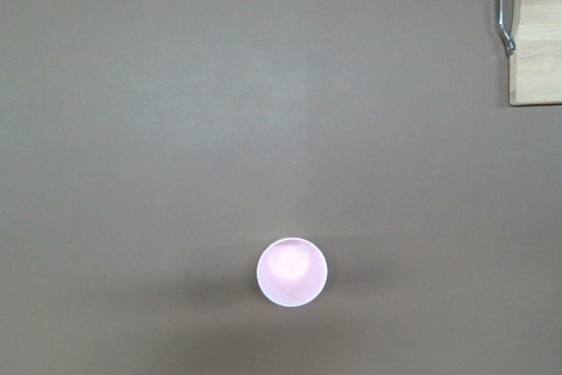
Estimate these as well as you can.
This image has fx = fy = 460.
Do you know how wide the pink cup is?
8.3 cm
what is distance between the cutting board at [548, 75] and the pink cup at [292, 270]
39.4 cm
